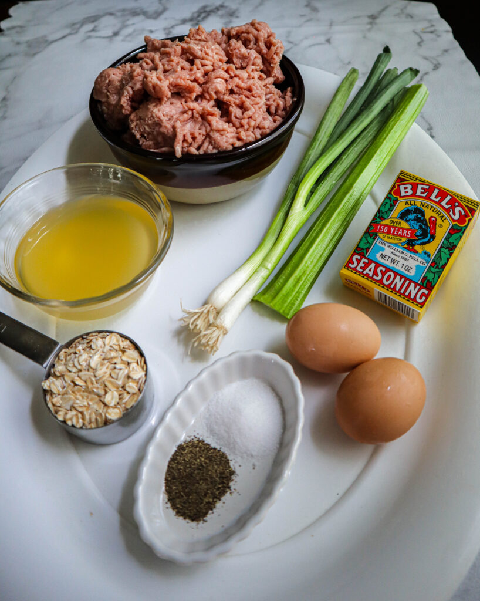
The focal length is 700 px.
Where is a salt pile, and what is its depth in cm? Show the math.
Position in the image: (245, 418)
Endpoints: (210, 397), (279, 441)
Size in the image = √((279 - 210)² + (441 - 397)²) = 82 px
Actual size ≈ 4.9 cm
Distance from the camera = focal length × actual size / size in the image = 700 × 4.9 / 82 = 41.8 cm
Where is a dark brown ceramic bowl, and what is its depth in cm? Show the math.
Position in the image: (208, 166)
Endpoints: (120, 162), (287, 142)
Size in the image = √((287 - 120)² + (162 - 142)²) = 168 px
Actual size ≈ 11.3 cm
Distance from the camera = focal length × actual size / size in the image = 700 × 11.3 / 168 = 47.1 cm
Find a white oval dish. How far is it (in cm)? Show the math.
Position in the image: (247, 480)
Endpoints: (166, 557), (274, 354)
Size in the image = √((274 - 166)² + (557 - 354)²) = 230 px
Actual size ≈ 13.4 cm
Distance from the camera = focal length × actual size / size in the image = 700 × 13.4 / 230 = 40.8 cm
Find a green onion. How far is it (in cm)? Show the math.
Position in the image: (304, 194)
Endpoints: (199, 345), (388, 50)
Size in the image = √((388 - 199)² + (345 - 50)²) = 350 px
Actual size ≈ 25.7 cm
Distance from the camera = focal length × actual size / size in the image = 700 × 25.7 / 350 = 51.4 cm
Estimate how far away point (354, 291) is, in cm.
47.6
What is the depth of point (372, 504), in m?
0.405
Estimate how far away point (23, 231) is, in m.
0.481
